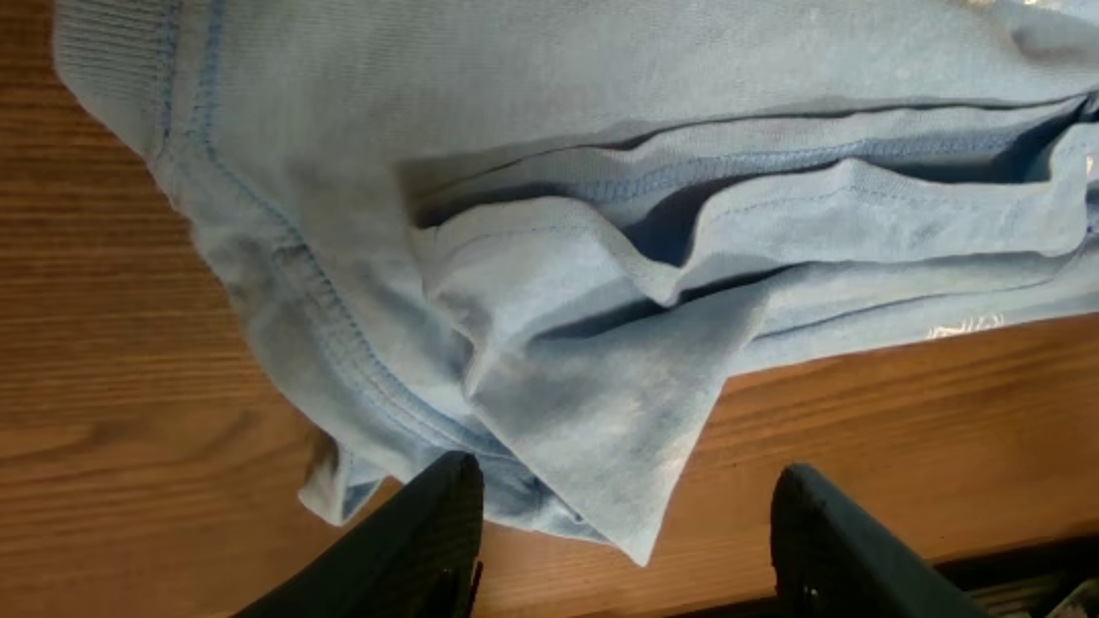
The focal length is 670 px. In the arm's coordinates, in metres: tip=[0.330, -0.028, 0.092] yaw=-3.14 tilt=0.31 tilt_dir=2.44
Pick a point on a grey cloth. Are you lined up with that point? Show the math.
Grey cloth: pixel (592, 160)
Spot straight below the gripper: (556, 216)
Error right in the picture ≈ 0.011 m
Error up in the picture ≈ 0.008 m
Picture right, in the arm's axes = (cos(yaw), sin(yaw)) = (cos(-3.14), sin(-3.14)) = (-1.000, -0.002)
Picture up, in the arm's axes = (-sin(yaw), cos(yaw)) = (0.002, -1.000)
Move = error right * picture right + error up * picture up = 0.011 * (-1.000, -0.002) + 0.008 * (0.002, -1.000) = (-0.011, -0.008) m
New position = tip + move = (0.330, -0.028) + (-0.011, -0.008) = (0.319, -0.036) m
Length of the move = sqrt((-0.011)^2 + (-0.008)^2) = 0.014 m
Lined up (within 0.02 m)? 0.014 < 0.02, so yes
